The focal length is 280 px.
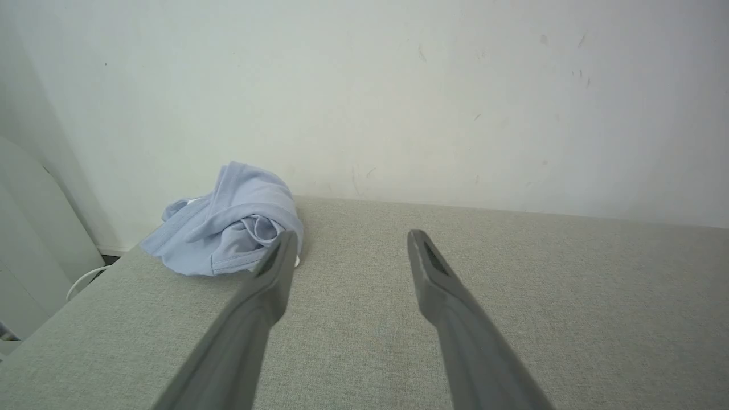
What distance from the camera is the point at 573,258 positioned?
33.4cm

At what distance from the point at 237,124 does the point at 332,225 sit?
0.367 m

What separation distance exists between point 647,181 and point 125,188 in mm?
1236

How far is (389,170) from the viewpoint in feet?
2.029

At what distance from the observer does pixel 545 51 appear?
46.9 cm

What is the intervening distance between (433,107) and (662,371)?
46.8 centimetres

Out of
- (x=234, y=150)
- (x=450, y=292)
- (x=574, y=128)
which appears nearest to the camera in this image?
(x=450, y=292)

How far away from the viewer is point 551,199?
602 millimetres

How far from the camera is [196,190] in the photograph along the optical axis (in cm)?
71.3

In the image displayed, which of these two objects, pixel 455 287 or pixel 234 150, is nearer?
pixel 455 287

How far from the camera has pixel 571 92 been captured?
49.5cm

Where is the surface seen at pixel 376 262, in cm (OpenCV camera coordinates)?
(1.7, 7.3, 32.4)

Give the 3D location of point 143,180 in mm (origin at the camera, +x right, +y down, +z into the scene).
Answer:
(-565, -47, 719)

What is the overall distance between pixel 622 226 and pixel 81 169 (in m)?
1.197

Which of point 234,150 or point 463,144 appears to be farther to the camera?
point 234,150

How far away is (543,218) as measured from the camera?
43.5 centimetres

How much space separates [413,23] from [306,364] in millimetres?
518

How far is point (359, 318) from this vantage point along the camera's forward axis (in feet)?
0.843

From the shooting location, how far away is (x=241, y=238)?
0.906ft

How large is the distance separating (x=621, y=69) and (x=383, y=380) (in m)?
0.618

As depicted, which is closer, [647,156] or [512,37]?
[512,37]

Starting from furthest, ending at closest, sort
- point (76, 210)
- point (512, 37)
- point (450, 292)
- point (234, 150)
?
point (76, 210) > point (234, 150) > point (512, 37) > point (450, 292)

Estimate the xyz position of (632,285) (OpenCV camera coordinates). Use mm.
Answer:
(294, 95, 293)
